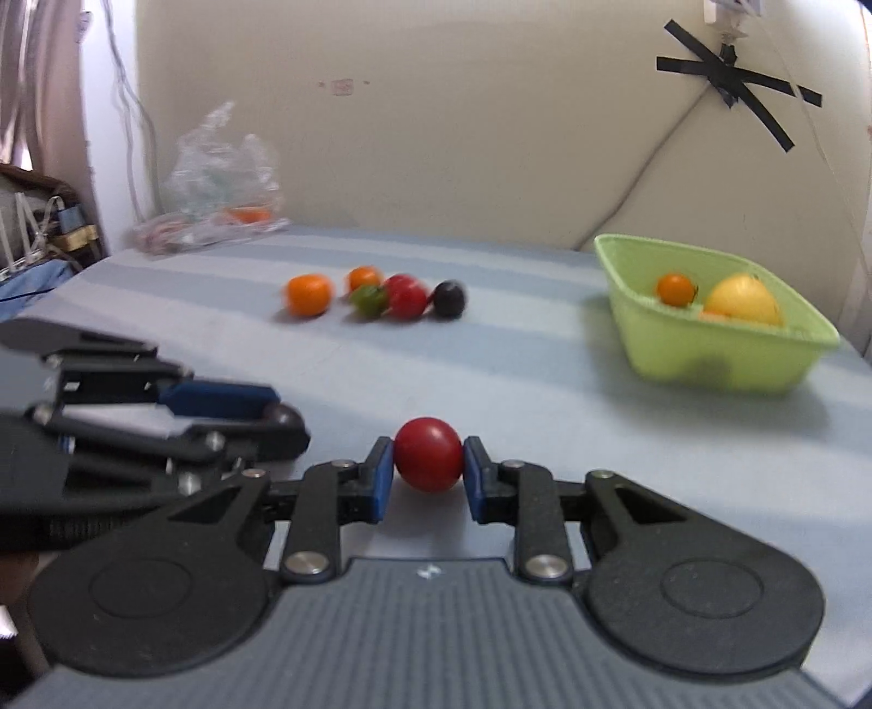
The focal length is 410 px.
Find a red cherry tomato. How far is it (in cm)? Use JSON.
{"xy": [429, 453], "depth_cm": 13.1}
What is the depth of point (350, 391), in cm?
22.4
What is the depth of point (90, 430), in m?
0.088
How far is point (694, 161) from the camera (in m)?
0.356
